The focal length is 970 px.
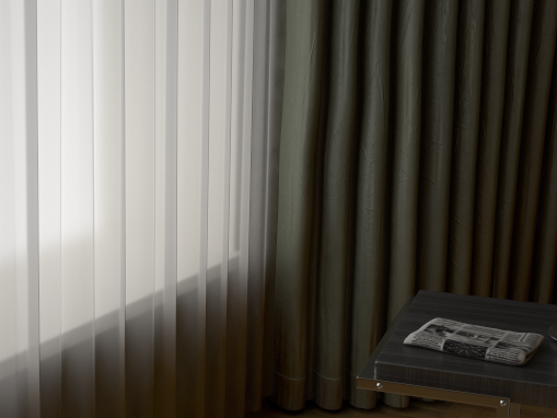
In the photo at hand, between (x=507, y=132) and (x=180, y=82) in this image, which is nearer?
(x=180, y=82)

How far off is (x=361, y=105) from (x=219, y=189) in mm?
526

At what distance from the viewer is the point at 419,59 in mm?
2635

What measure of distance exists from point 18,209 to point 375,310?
128 cm

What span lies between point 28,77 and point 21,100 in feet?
0.14

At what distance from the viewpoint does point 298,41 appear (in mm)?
2583

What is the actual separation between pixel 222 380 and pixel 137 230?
1.89 feet

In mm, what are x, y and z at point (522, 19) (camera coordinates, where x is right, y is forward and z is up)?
(710, 2772, 552)

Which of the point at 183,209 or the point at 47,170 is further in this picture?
the point at 183,209

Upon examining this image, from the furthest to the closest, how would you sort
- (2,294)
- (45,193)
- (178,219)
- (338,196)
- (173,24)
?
(338,196), (178,219), (173,24), (45,193), (2,294)

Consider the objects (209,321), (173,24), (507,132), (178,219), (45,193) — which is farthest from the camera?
(507,132)

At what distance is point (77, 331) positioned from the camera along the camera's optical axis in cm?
197

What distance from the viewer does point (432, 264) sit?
2790 mm

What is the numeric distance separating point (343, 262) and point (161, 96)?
0.85m

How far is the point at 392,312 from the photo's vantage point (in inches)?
110

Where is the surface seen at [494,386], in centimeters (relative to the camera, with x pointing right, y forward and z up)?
(39, 173, -32)

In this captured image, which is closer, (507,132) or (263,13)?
(263,13)

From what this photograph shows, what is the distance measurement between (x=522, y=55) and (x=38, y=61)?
5.05 feet

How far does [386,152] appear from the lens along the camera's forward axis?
2685 mm

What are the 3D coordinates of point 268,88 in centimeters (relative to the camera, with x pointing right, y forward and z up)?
(-3, 254, 32)

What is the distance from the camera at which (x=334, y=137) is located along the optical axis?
2652 mm

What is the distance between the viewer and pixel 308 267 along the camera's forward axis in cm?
273

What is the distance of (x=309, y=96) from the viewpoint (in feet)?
8.50
